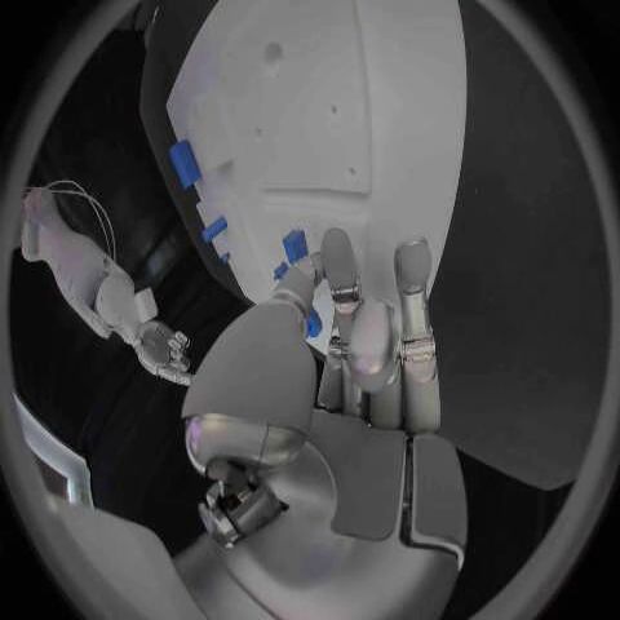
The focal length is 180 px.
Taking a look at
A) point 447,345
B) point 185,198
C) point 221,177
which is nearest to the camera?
point 447,345

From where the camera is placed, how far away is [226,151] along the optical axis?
14.4 centimetres

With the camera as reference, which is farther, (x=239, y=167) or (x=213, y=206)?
(x=213, y=206)

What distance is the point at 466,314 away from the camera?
0.105 metres

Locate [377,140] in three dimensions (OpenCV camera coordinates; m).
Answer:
(0.036, -0.077, 0.078)

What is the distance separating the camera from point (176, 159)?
17.5 cm

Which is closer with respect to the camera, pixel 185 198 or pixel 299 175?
pixel 299 175

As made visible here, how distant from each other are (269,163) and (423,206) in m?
0.119

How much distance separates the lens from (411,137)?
2.64 inches

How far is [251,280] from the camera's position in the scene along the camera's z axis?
336 millimetres

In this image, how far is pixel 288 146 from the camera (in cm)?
10.5

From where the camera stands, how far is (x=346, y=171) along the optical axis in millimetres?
94

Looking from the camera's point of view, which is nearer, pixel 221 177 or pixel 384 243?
pixel 384 243

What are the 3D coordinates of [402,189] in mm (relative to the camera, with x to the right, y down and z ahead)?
(53, -57, 87)

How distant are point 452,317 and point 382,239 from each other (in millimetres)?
77

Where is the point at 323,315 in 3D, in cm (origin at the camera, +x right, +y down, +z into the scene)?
(1.3, 0.6, 22.7)

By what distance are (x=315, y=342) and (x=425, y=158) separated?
0.262 m

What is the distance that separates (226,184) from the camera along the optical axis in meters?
0.191

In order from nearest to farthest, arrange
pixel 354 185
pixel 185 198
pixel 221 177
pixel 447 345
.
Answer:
pixel 354 185 < pixel 447 345 < pixel 221 177 < pixel 185 198

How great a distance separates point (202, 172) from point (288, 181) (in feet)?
0.660

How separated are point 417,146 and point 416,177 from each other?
14 millimetres

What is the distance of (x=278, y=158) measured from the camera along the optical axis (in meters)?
0.116
